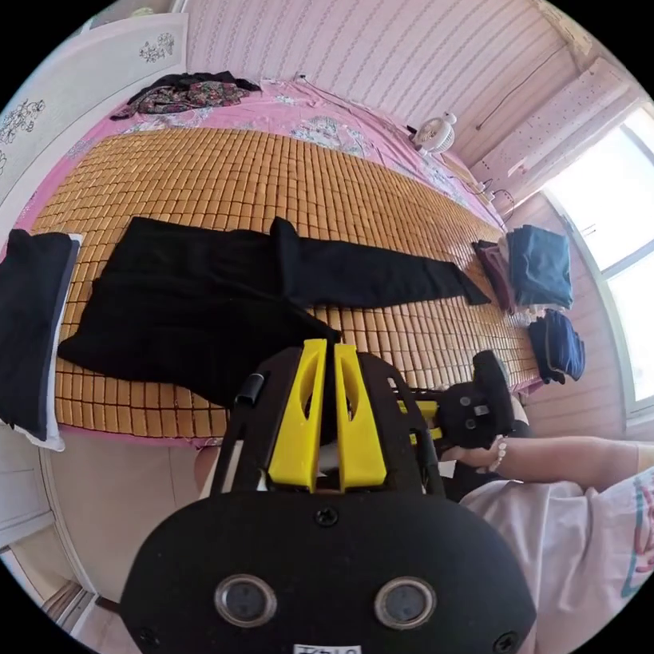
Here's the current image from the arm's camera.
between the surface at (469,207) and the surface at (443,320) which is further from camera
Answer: surface at (469,207)
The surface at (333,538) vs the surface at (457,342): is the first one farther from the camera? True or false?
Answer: False.
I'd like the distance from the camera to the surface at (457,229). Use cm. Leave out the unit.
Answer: 71.2
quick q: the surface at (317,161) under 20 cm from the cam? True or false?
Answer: False.
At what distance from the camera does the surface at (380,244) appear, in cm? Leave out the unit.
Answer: 50.0
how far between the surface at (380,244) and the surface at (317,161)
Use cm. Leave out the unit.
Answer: 32.7
